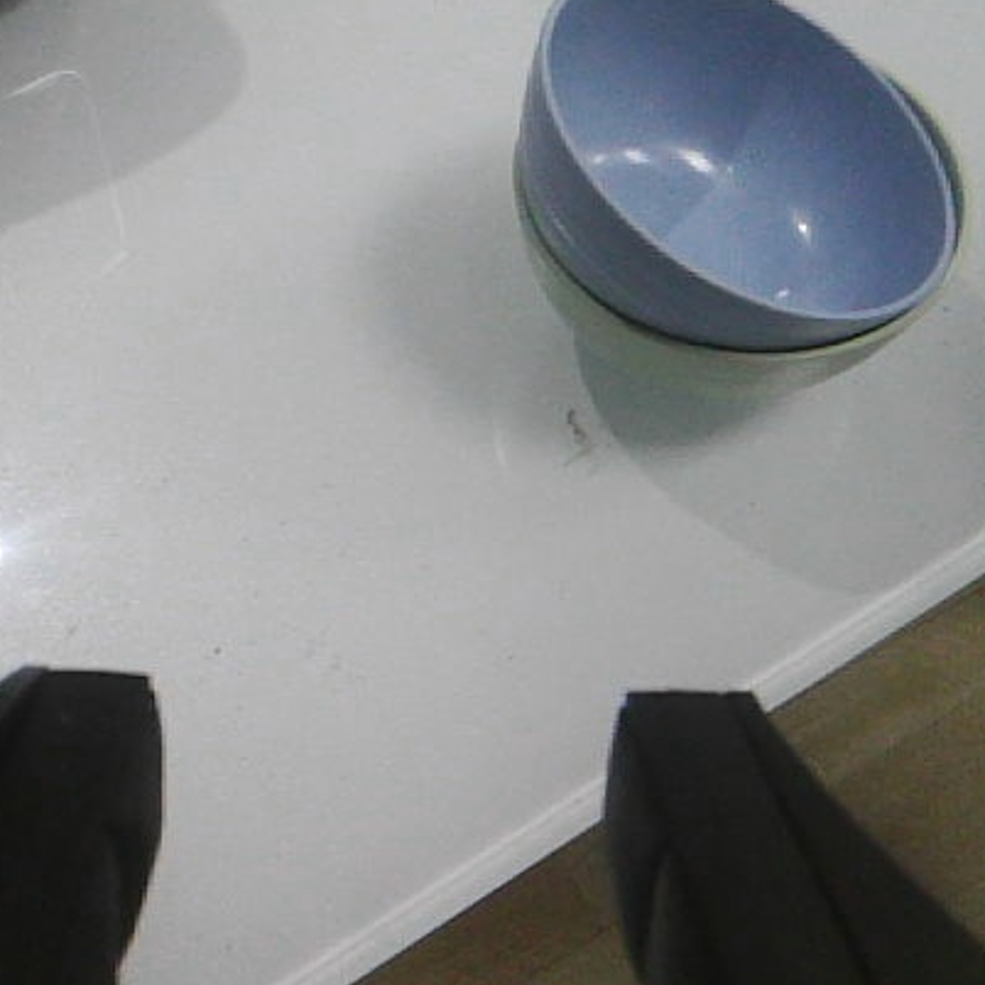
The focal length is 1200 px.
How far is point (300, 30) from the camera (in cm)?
47.5
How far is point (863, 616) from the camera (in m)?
0.36
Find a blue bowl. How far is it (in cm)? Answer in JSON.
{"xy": [728, 175], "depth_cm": 40.9}
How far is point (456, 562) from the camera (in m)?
0.36
